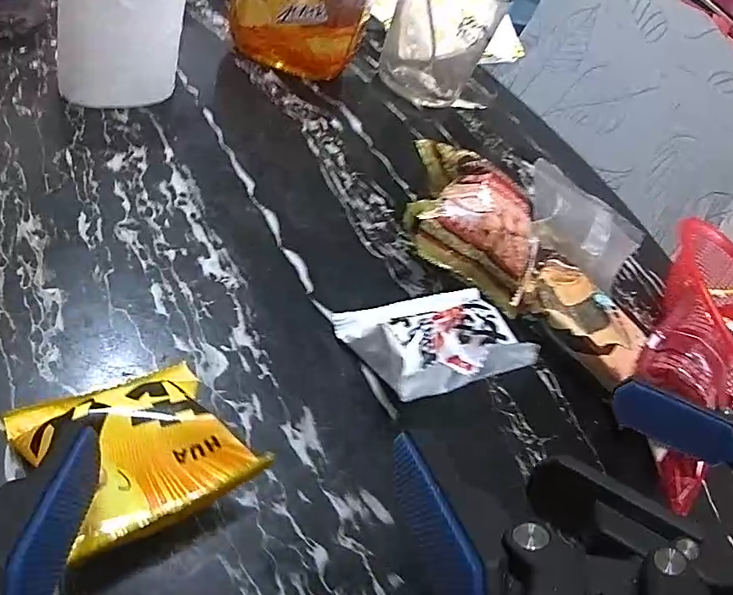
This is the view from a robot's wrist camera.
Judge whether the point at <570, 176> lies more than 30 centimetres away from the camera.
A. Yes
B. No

A.

